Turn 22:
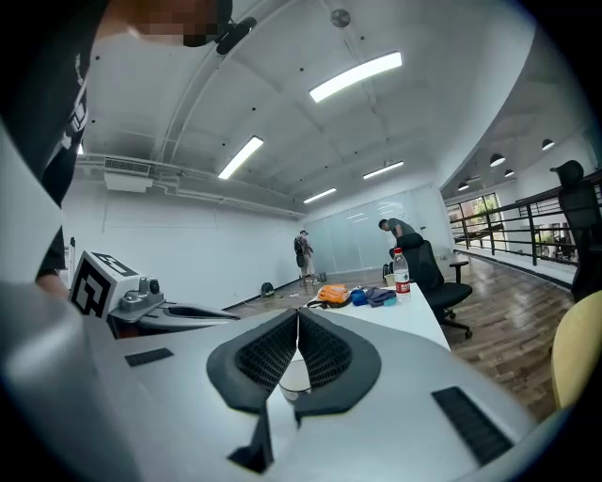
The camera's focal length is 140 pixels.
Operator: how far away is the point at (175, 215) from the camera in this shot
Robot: Approx. 2.83 metres
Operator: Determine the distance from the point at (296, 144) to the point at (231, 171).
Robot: Approx. 1.90 metres
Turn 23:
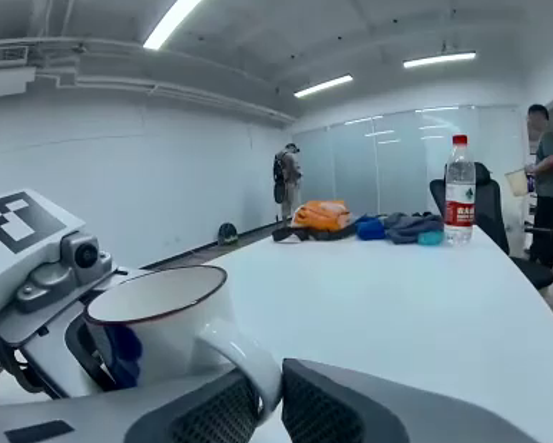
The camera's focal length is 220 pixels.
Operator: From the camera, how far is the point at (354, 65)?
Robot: Approx. 4.45 metres
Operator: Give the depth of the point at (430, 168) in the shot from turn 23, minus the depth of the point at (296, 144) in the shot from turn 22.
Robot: 0.75 metres
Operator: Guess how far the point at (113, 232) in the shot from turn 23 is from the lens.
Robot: Approx. 2.91 metres
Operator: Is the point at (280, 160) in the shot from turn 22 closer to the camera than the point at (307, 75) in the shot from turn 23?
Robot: Yep
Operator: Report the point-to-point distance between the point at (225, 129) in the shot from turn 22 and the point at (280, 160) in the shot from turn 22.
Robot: Approx. 1.84 metres
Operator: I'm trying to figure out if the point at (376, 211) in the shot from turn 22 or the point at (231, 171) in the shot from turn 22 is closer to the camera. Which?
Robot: The point at (231, 171) in the shot from turn 22
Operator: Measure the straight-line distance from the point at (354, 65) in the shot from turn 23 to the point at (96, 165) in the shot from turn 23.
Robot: Approx. 5.53 metres
